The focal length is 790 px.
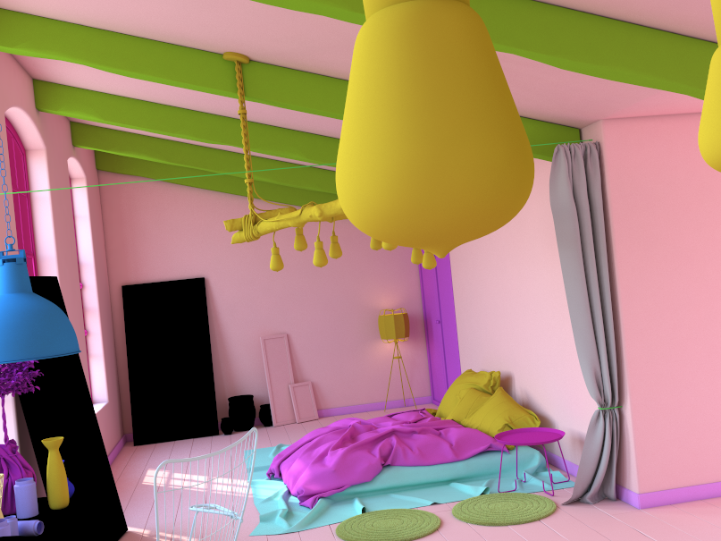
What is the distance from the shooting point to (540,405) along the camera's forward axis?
7656mm

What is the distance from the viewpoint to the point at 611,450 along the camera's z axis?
611cm

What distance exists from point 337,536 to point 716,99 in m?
5.72

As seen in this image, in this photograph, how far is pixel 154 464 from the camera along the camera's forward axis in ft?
30.6

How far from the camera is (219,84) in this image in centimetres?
583

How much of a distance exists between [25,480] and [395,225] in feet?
14.8

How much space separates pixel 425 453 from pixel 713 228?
3119 millimetres

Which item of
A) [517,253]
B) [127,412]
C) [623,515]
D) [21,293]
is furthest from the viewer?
[127,412]

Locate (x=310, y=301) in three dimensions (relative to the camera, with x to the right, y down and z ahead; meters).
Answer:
(-0.73, 0.46, 11.60)

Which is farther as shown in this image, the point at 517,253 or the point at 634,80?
the point at 517,253

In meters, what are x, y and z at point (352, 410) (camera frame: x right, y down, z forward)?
(-0.12, 2.07, 11.63)

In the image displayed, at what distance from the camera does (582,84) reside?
5.27 meters

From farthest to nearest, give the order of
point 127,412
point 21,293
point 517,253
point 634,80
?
point 127,412 > point 517,253 > point 634,80 > point 21,293

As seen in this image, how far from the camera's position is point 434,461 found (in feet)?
23.5

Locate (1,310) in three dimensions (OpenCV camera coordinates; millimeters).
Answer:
(-1602, 180, 3522)

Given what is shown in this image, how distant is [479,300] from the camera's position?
9.22 meters

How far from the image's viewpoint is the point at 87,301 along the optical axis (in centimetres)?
1007

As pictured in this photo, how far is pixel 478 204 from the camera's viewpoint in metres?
0.37

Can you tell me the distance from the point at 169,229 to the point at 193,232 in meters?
0.34

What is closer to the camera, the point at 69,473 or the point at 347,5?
the point at 347,5

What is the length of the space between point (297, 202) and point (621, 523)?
705 cm

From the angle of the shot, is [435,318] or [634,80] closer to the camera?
[634,80]

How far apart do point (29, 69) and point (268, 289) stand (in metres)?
5.08
